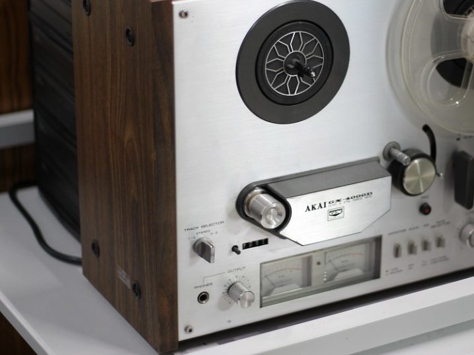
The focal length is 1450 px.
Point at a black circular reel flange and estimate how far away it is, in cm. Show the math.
Pixel: (293, 61)
Opposite edges: (259, 117), (326, 6)
Apparent span = √((326 − 259)² + (117 − 6)²) = 130 px
Actual span ≈ 10.8 cm
Distance from the camera = focal length × actual span / apparent span = 1450 × 10.8 / 130 = 120.5 cm
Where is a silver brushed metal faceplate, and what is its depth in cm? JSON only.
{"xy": [336, 142], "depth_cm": 125.5}
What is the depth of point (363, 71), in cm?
124.7
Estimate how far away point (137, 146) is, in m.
1.20
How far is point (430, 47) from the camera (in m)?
1.26
